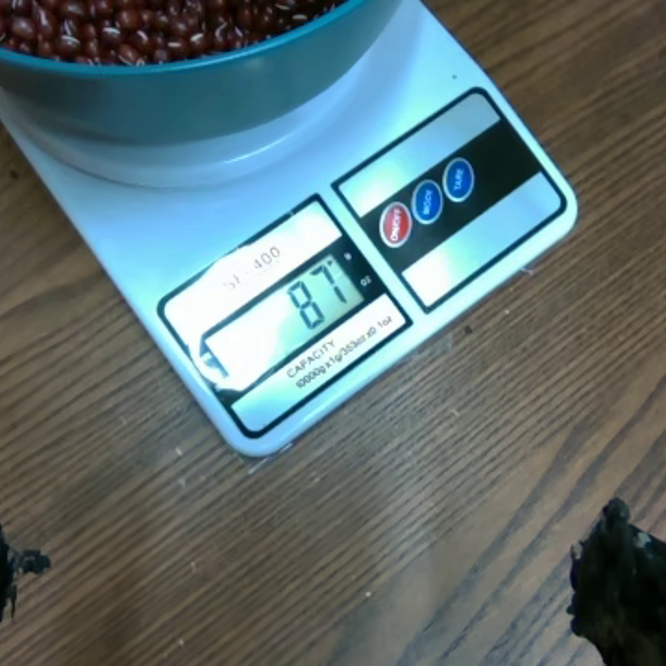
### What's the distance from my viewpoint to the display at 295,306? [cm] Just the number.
20.2

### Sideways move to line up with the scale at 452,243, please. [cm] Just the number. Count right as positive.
+5.1

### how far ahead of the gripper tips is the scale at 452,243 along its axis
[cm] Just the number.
13.2

